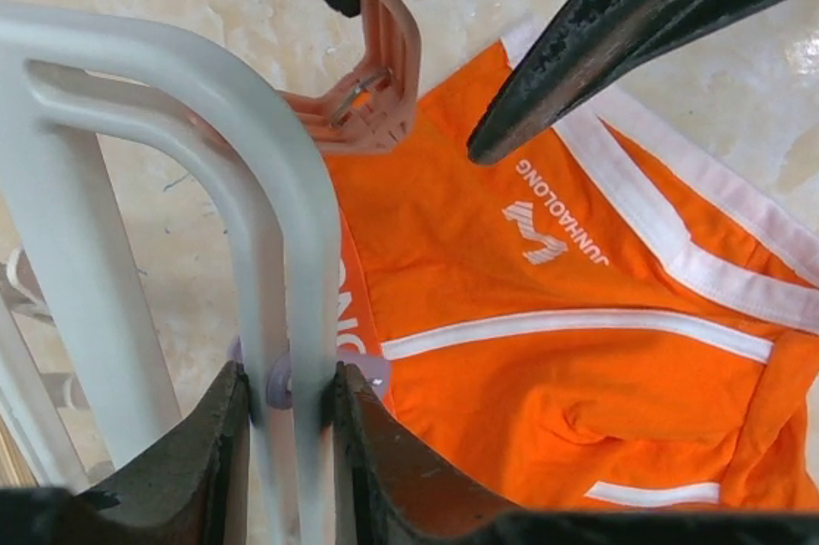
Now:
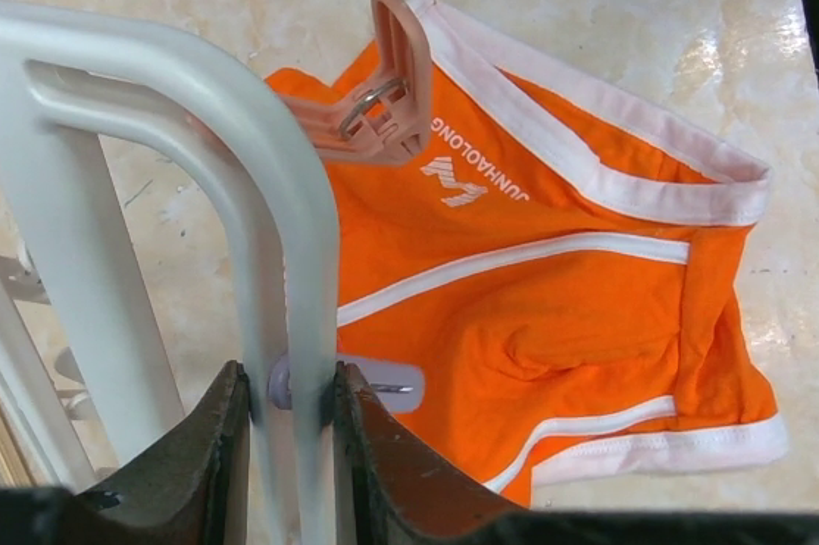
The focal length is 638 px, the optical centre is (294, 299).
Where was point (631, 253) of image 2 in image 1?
[709, 341]
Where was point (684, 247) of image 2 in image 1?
[767, 346]
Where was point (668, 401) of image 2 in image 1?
[713, 489]
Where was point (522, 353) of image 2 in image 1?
[582, 421]
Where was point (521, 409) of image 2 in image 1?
[571, 474]
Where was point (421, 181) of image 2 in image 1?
[503, 228]
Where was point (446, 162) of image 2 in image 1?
[526, 208]
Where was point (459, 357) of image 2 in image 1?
[518, 420]
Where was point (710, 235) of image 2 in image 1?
[798, 340]
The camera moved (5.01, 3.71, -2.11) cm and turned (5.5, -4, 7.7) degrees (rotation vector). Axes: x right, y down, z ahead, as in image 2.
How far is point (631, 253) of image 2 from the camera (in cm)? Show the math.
In image 1: (709, 341)
Lens distortion: small
With the camera's turn undone = (709, 341) rotated by (-5.5, 4, -7.7) degrees = (785, 344)
Disparity in x = 785 - 631 = 154 px
Pixels from centre = 785 - 294 = 491 px
Depth = (focal length * move right - pixels from centre * move ahead) / disparity = (638 * 5.01 - 491 * (-2.11)) / 154 = (3196.38 - (-1036.01)) / 154 = 4232.39 / 154 = 27.5 cm
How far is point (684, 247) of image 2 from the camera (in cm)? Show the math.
In image 1: (767, 346)
Lens distortion: small
With the camera's turn undone = (767, 346) rotated by (-5.5, 4, -7.7) degrees = (850, 341)
Disparity in x = 850 - 684 = 166 px
Pixels from centre = 850 - 294 = 556 px
Depth = (focal length * move right - pixels from centre * move ahead) / disparity = (638 * 5.01 - 556 * (-2.11)) / 166 = (3196.38 - (-1173.16)) / 166 = 4369.54 / 166 = 26.3 cm
